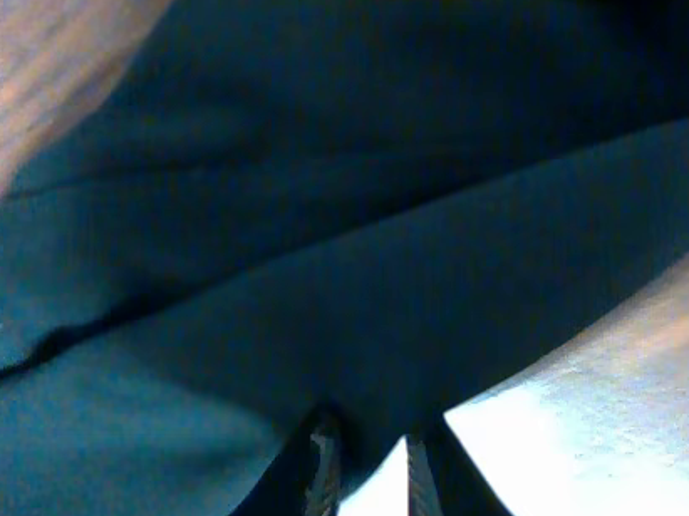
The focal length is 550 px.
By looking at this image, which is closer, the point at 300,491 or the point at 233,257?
the point at 300,491

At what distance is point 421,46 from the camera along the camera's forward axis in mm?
98

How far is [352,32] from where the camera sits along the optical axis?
99 mm

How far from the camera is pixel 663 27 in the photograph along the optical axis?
93 millimetres

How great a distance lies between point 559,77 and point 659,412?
0.252ft

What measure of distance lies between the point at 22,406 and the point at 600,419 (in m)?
0.129

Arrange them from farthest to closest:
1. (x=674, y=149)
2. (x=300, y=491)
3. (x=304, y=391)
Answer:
1. (x=304, y=391)
2. (x=674, y=149)
3. (x=300, y=491)

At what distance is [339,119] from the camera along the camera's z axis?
0.103 m

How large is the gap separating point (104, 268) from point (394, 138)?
0.215 ft

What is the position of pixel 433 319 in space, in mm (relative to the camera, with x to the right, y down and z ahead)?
(18, 12, 111)

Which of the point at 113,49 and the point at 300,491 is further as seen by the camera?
the point at 113,49

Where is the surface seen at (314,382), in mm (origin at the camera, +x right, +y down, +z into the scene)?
(-6, 26, 117)

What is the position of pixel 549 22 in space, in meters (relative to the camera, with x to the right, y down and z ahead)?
(0.037, -0.043, 0.095)

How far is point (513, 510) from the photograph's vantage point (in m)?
0.128

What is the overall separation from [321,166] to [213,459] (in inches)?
2.82

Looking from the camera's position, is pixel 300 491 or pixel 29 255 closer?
pixel 300 491

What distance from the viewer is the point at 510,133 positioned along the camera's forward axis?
3.97 inches

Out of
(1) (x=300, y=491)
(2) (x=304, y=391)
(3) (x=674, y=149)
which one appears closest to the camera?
(1) (x=300, y=491)

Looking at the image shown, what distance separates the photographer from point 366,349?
0.374 feet

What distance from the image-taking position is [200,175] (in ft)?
0.355

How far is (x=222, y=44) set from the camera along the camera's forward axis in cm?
10.1

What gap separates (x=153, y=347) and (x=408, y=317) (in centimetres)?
5.4

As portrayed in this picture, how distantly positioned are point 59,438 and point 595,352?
0.121 m
